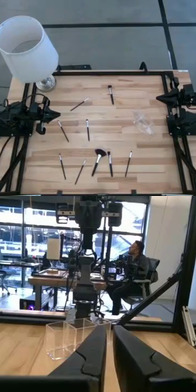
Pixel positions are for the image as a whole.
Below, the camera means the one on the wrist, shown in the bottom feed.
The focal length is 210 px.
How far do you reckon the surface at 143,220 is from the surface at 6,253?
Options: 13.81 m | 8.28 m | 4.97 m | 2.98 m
2.98 m

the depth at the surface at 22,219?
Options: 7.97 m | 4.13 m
4.13 m

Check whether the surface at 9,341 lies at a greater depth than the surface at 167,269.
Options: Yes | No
No

